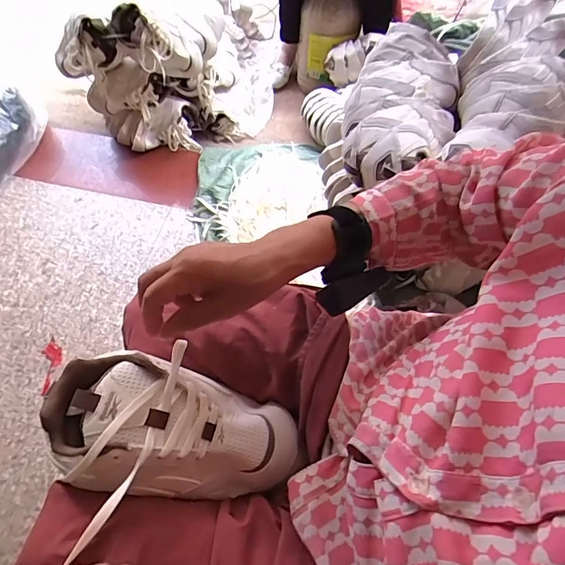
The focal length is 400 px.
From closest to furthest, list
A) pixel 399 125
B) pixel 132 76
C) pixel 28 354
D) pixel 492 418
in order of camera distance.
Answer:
pixel 492 418
pixel 399 125
pixel 28 354
pixel 132 76

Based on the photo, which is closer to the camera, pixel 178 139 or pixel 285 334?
pixel 285 334

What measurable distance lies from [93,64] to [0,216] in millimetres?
481

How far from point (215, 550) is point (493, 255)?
0.355 m

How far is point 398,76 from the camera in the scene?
0.756 meters

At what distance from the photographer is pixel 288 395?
418mm

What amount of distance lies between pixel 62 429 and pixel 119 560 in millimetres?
122

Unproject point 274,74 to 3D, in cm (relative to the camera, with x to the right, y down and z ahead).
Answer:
(-2.9, -78.6, 151.2)

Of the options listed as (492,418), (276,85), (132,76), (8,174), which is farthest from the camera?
(276,85)

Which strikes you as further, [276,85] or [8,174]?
[276,85]

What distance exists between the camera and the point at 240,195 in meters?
1.063

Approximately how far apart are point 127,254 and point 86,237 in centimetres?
12.9

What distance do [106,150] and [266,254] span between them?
3.619ft

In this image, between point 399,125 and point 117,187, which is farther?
point 117,187

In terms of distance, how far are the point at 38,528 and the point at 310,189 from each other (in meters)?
0.920

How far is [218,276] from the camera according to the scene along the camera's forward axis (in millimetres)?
323

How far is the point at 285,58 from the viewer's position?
5.096ft

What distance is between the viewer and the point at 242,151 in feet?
4.045

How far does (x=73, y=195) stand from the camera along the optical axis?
1129 millimetres

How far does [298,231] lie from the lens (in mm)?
355

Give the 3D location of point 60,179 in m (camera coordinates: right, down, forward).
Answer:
(-0.639, -0.298, 1.152)

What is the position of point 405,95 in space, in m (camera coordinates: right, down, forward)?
(0.229, -0.348, 0.742)

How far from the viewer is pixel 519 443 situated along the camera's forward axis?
232mm
